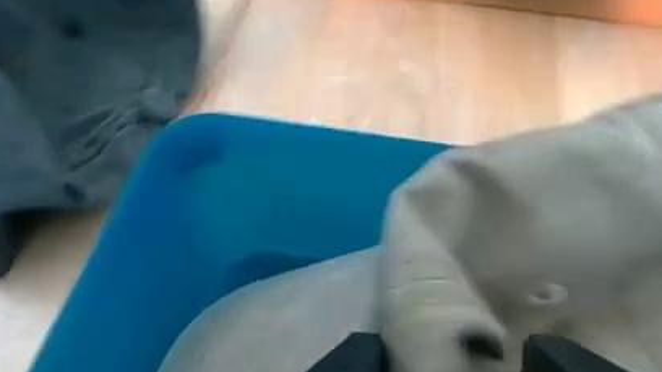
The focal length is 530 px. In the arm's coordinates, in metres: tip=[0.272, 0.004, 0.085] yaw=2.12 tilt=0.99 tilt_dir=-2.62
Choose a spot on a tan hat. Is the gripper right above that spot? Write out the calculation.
Tan hat: pixel (447, 311)
Where the gripper would land: (452, 345)
Offset right in the picture ≈ -0.002 m
Offset up in the picture ≈ 0.000 m
Picture right, in the arm's axes = (cos(yaw), sin(yaw)) = (cos(2.12), sin(2.12)) = (-0.522, 0.853)
Picture up, in the arm's axes = (-sin(yaw), cos(yaw)) = (-0.853, -0.522)
Move = offset right × picture right + offset up × picture up = -0.002 × (-0.522, 0.853) + 0.000 × (-0.853, -0.522) = (0.001, -0.002) m
Target = tip + move = (0.272, 0.004) + (0.001, -0.002) = (0.273, 0.002) m
Length of the move = √(0.001² + (-0.002)²) = 0.002 m
Lined up (within 0.02 m)? 0.002 < 0.02, so yes
